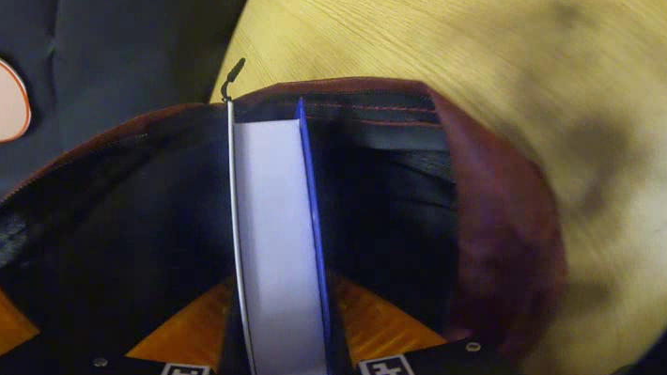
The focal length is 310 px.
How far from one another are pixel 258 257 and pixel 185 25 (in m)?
0.458

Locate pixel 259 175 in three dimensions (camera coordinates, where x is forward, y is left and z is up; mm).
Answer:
(120, 30, 5)

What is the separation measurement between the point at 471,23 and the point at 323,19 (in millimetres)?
165

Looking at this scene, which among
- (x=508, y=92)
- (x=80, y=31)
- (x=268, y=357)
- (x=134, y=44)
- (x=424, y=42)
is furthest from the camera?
(x=134, y=44)

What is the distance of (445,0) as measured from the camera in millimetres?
162

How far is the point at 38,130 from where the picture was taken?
0.361m

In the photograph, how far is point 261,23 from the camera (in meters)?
0.364

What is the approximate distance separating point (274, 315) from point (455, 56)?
0.633 ft

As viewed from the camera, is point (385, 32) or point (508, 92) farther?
point (385, 32)

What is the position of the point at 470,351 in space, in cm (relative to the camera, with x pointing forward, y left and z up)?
(7.3, -4.5, -5.7)

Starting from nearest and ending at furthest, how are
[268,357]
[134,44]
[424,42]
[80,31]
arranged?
[268,357] < [424,42] < [80,31] < [134,44]

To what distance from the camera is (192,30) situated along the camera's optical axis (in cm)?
38.8

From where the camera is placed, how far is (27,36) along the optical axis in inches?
7.94

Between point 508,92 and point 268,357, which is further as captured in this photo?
point 508,92

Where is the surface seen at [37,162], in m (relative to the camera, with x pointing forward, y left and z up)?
(0.413, 0.623, 0.047)

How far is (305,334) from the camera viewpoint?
0.343ft

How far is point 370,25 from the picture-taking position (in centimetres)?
22.0

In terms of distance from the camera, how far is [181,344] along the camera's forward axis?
81 mm

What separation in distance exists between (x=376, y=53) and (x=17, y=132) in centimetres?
64.7

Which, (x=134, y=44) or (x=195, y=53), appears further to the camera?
(x=195, y=53)

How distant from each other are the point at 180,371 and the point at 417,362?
6.6cm

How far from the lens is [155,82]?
0.431 m

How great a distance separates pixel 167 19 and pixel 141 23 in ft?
0.140
